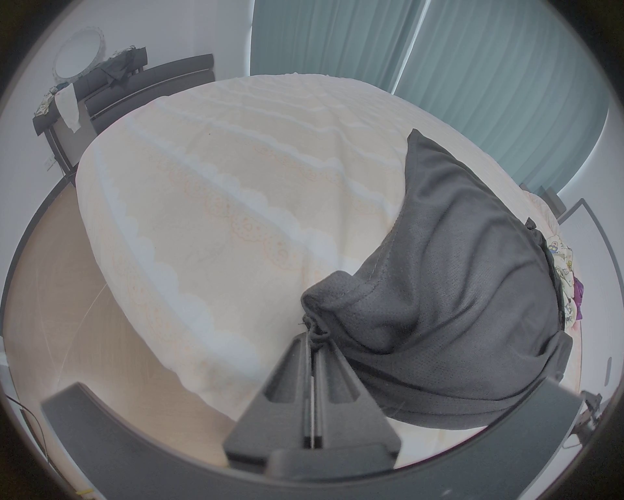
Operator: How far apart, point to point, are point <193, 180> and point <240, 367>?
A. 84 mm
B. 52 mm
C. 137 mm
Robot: C
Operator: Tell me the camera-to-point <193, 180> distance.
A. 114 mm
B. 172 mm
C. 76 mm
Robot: A
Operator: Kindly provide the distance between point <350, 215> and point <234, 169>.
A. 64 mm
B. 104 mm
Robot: B
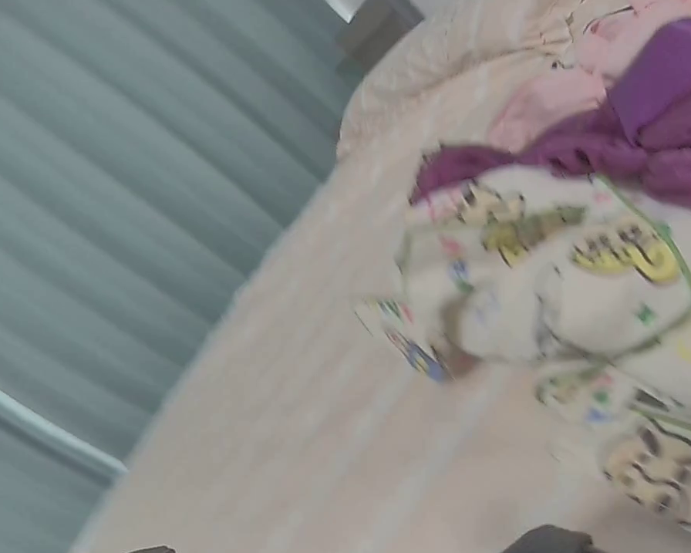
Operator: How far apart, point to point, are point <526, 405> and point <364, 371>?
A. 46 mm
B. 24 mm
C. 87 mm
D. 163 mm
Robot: D
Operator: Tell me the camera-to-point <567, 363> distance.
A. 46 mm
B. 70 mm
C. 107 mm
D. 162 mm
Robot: D
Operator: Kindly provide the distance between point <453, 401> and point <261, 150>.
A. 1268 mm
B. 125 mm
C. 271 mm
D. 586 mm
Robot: A
